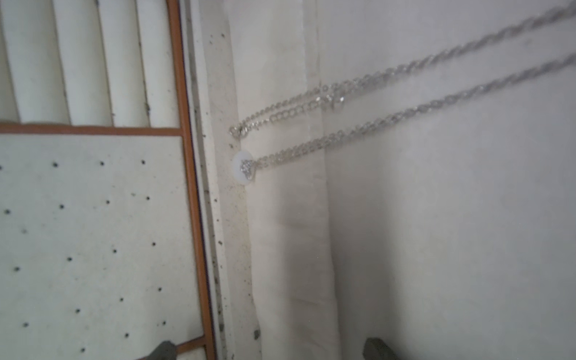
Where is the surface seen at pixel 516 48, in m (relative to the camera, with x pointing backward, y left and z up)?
(-0.071, -0.058, 0.031)

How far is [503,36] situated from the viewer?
0.072m

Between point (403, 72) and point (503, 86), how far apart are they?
0.086 feet

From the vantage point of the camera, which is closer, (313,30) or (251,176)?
(313,30)

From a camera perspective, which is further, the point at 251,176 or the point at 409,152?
the point at 251,176

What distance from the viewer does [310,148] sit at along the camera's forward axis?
113 mm

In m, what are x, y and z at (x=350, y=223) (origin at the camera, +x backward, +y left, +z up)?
(-0.106, -0.027, -0.018)

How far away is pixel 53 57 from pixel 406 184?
154 millimetres

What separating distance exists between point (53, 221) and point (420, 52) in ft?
0.497

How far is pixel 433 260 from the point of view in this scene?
0.084m

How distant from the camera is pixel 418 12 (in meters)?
0.084

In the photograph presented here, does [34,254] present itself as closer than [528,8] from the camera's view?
No

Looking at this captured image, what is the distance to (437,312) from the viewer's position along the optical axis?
0.083 metres

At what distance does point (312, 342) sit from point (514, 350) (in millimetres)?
78

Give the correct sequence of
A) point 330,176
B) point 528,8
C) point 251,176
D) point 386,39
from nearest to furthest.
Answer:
point 528,8 < point 386,39 < point 330,176 < point 251,176

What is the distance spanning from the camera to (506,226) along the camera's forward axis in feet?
0.235

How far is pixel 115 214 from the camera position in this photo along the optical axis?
11.1 cm

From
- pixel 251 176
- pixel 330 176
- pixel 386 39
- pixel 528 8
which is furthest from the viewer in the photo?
pixel 251 176

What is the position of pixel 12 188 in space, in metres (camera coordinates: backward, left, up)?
(-0.089, 0.110, -0.003)

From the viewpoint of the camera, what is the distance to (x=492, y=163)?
0.241 feet

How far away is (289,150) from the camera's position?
0.119 m

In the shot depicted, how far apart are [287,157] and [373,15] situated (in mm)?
59

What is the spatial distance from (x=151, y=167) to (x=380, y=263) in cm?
11.9
